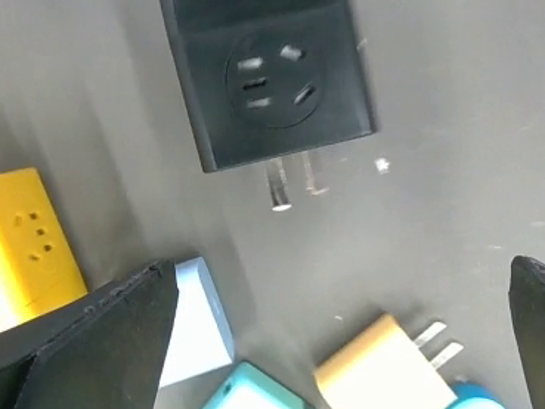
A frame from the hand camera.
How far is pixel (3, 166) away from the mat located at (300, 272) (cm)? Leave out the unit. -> 12.9
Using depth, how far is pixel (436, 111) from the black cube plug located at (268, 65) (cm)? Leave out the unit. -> 9.6
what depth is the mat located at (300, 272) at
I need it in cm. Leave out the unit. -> 25.4
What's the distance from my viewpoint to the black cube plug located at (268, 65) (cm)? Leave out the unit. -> 18.4
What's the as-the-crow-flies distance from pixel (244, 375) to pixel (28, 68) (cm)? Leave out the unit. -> 15.1
